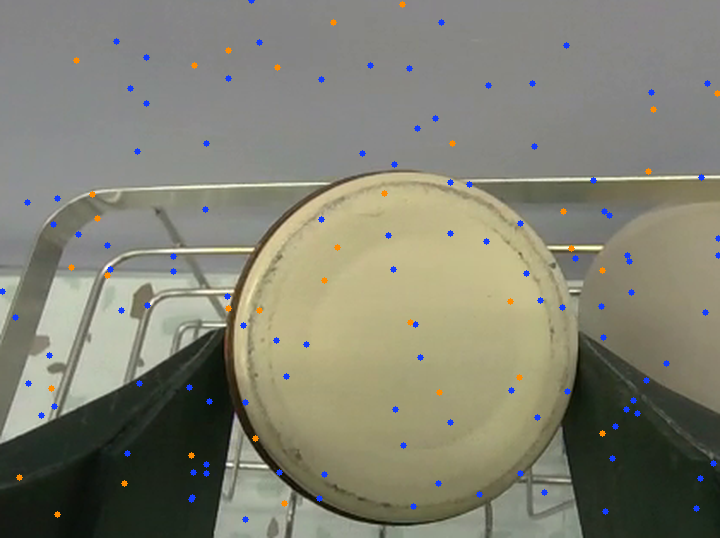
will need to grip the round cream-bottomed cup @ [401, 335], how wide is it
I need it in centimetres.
6.2 cm
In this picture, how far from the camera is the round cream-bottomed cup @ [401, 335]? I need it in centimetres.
11.7 cm
